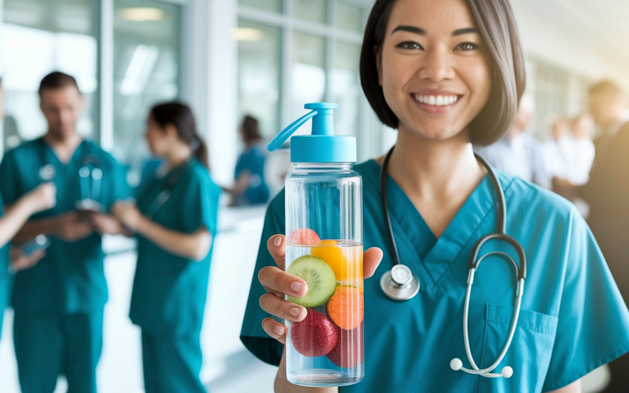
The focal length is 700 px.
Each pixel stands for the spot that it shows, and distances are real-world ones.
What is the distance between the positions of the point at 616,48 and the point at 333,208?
14.8m

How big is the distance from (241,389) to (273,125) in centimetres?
239

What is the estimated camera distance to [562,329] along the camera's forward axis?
0.91m

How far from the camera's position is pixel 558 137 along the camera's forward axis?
801 centimetres

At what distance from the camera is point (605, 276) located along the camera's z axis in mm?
947

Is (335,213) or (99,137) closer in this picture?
(335,213)

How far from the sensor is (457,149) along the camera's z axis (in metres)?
0.96

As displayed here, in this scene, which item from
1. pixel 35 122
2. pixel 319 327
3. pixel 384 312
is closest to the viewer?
pixel 319 327

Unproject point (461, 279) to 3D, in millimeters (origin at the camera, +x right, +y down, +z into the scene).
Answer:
(192, 108, 907)

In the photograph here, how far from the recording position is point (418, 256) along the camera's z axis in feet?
3.10

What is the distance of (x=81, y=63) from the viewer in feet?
12.5

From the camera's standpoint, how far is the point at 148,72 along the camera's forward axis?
4.28 metres

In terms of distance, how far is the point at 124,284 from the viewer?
131 inches

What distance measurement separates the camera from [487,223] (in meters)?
0.95

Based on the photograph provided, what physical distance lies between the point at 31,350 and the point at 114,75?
1.94m

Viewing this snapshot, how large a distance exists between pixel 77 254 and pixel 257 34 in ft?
9.63

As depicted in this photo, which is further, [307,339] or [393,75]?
[393,75]

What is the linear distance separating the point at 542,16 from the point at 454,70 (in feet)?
32.8

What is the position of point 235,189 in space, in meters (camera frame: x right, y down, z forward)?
(-0.52, -0.05, 4.64)

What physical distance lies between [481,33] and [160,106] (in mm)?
1989

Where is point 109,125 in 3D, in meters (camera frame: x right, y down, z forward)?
(-1.16, -0.40, 3.99)

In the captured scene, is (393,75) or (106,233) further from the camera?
(106,233)

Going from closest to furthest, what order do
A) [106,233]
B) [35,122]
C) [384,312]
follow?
[384,312] < [106,233] < [35,122]
